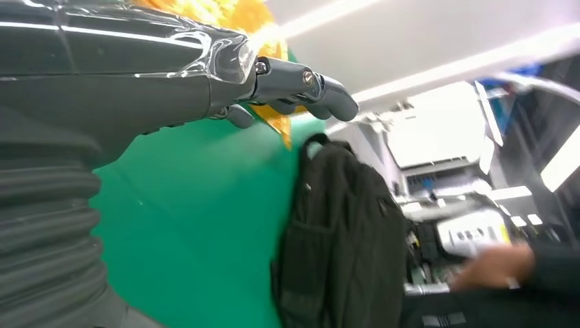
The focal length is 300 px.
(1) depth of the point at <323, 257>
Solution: 51.2 centimeters
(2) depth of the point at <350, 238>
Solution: 52.1 centimeters
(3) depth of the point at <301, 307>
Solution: 47.6 centimeters
